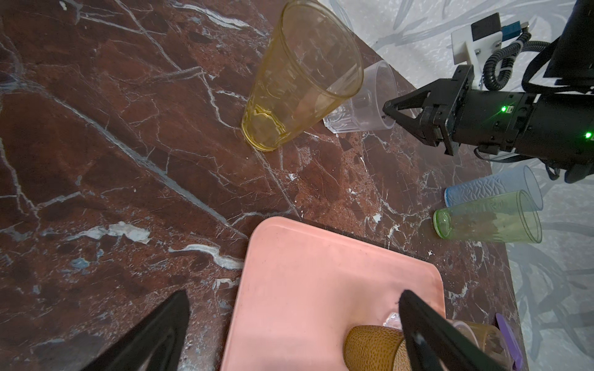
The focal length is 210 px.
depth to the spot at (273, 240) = 25.2 cm
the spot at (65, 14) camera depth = 20.2 cm
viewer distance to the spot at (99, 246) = 17.7 cm
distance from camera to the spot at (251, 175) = 26.0 cm
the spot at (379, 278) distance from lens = 32.7 cm
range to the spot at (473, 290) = 47.1 cm
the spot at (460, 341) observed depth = 6.6 cm
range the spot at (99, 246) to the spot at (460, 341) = 24.5 cm
